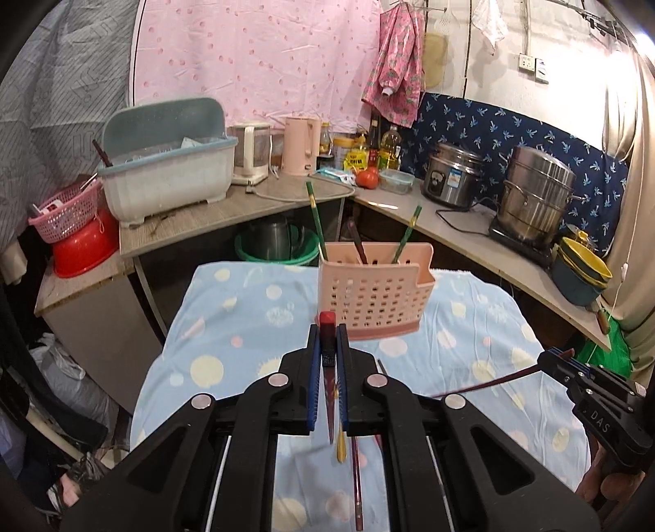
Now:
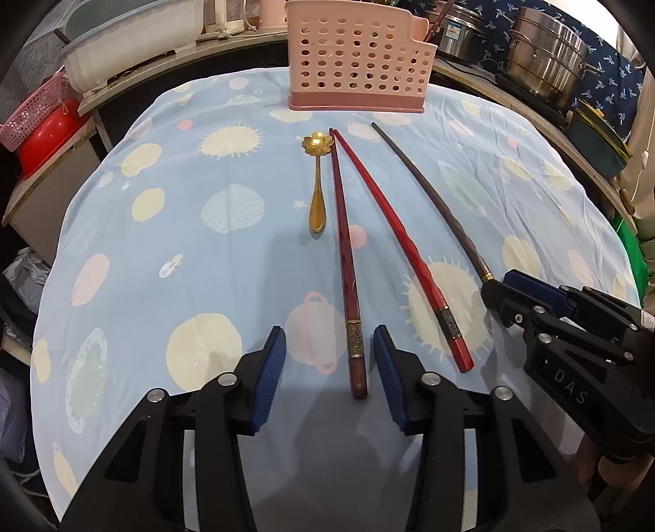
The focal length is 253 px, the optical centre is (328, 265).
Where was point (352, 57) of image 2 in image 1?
[368, 307]
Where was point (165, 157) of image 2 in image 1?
[230, 380]
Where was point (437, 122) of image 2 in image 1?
[428, 340]
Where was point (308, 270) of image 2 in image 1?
[337, 480]
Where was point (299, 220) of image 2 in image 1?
[332, 452]
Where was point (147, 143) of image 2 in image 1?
[207, 352]
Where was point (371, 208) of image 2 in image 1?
[371, 443]
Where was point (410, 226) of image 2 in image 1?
hidden
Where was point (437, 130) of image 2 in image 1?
[425, 354]
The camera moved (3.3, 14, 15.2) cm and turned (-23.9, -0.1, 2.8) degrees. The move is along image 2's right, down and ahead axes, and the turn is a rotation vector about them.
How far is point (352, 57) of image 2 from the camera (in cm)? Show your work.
Match in image 1: (368, 307)
Lens distortion: too large to triangulate
Depth ≈ 21.5 cm
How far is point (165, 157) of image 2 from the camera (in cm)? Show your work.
Match in image 1: (230, 380)
Lens distortion: too large to triangulate
Depth ≈ 20.3 cm
